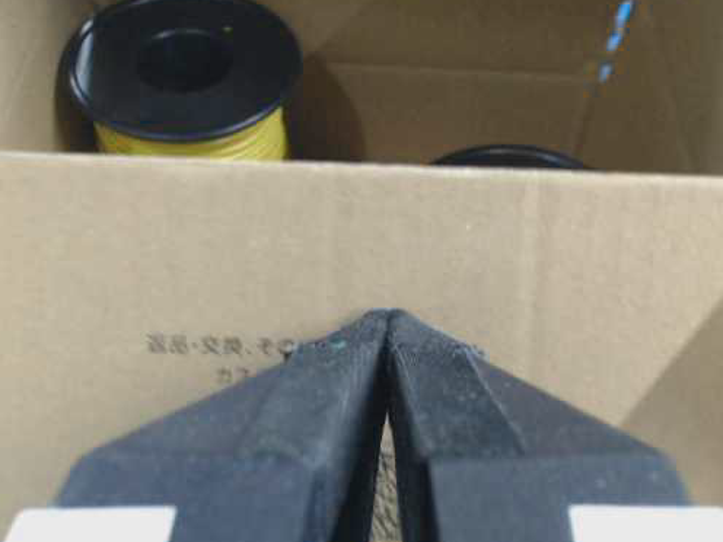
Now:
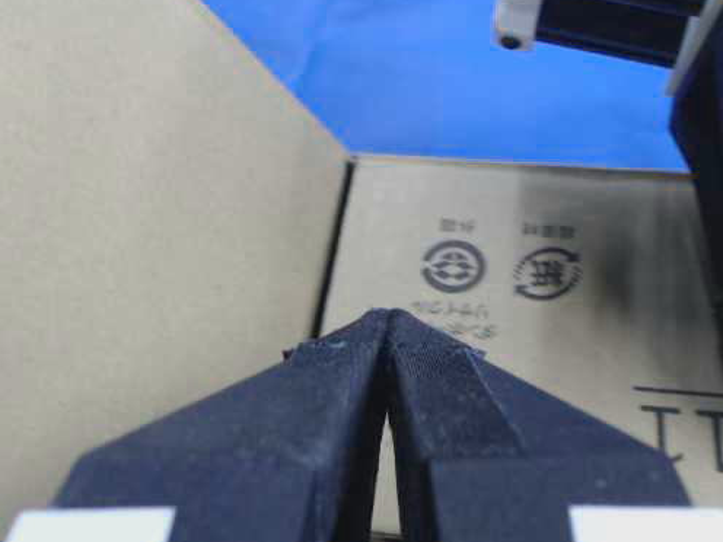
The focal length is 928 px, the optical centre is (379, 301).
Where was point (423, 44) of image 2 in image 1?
out of view
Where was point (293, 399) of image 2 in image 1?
on the gripper
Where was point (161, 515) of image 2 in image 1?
on the gripper
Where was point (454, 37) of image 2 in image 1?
out of view
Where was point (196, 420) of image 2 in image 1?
on the gripper
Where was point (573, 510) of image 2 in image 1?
on the gripper
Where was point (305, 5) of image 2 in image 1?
out of view
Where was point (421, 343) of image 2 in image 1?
on the gripper
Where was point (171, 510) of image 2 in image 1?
on the gripper
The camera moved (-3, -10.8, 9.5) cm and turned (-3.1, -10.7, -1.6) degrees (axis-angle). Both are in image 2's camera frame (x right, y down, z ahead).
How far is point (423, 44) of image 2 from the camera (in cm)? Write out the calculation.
Same point in image 1: out of view, so can't triangulate
Depth by eye ≈ 40.6 cm
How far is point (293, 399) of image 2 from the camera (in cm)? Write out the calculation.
Same point in image 1: it moves with the camera, so can't triangulate
Depth by eye ≈ 10.1 cm
